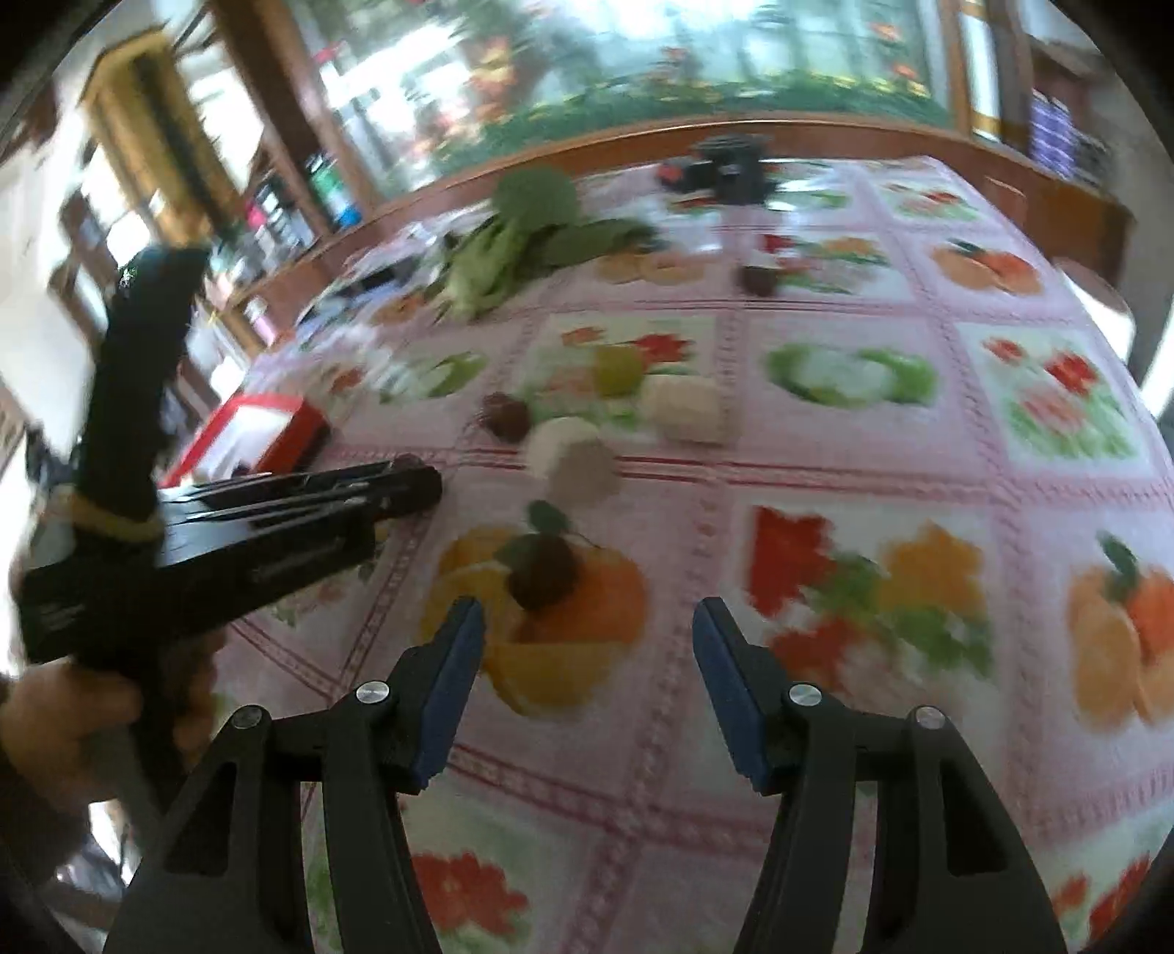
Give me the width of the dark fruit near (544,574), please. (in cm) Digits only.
2.2

